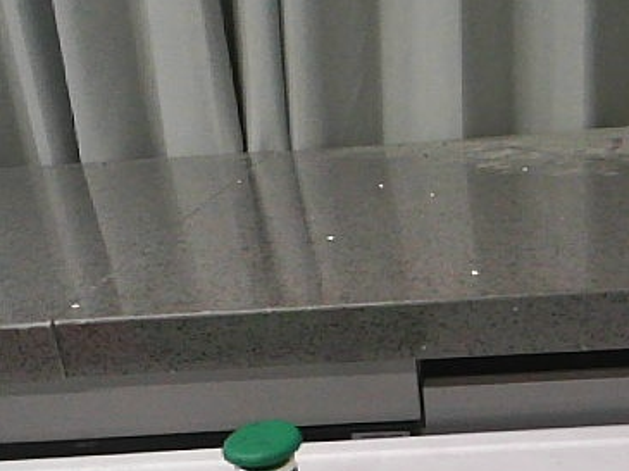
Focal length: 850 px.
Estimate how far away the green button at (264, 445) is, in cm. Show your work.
Real span ≈ 3.7 cm
Edges: (223, 451), (299, 440)
Span in the image = √((299 − 223)² + (451 − 440)²) = 77 px
Distance = focal length × real span ÷ span in the image = 850 × 3.7 ÷ 77 = 40.8 cm
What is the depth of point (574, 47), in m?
1.062
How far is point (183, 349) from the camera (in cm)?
53.6
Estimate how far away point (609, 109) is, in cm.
110.3
